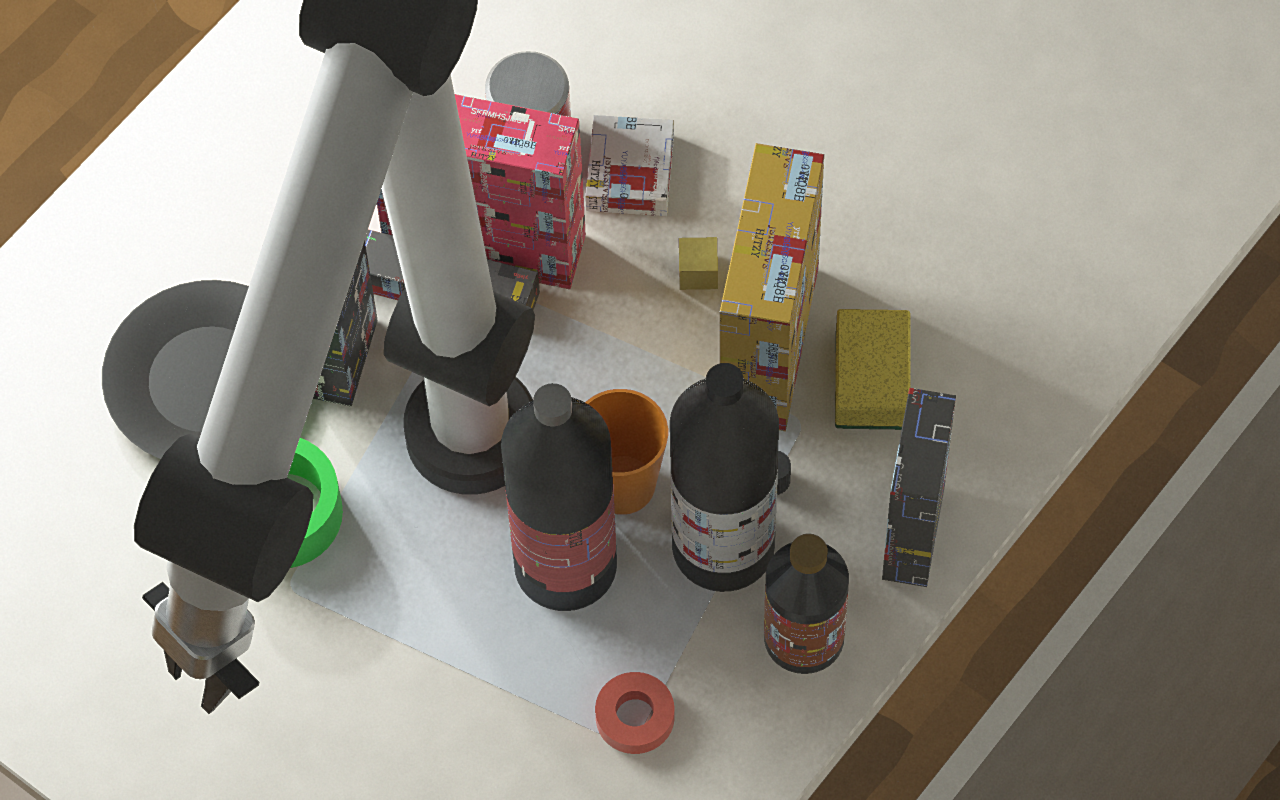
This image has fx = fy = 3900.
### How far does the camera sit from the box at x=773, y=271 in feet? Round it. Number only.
11

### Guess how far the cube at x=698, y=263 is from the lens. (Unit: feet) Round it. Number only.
11

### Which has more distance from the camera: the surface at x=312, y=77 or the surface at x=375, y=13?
surface at x=312, y=77

